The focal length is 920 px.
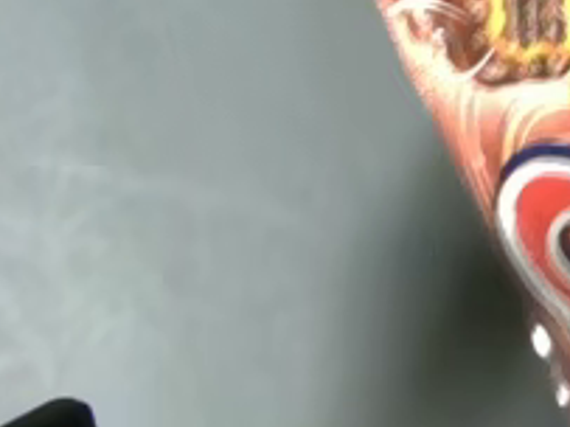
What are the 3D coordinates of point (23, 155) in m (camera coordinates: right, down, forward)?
(-0.043, -0.010, 0.172)

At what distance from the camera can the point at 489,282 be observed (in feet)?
0.541

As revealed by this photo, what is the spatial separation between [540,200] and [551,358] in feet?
0.098

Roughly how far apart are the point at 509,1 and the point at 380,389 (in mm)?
73

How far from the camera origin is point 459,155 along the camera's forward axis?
0.157m

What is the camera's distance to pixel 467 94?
0.504 feet

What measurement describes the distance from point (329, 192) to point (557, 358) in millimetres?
50

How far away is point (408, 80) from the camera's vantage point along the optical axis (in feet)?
0.539

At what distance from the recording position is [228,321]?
17.0 centimetres

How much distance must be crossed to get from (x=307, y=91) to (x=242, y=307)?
0.130 feet

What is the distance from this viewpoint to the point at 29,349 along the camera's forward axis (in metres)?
0.173

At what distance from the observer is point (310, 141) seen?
167 mm

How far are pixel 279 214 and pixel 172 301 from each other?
23 mm

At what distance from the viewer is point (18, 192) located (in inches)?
6.78

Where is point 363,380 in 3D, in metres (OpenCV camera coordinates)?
(0.015, 0.030, 0.168)

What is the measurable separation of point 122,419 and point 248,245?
0.118ft

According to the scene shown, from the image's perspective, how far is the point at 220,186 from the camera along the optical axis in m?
0.169

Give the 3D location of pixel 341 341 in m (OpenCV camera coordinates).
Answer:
(0.011, 0.023, 0.168)
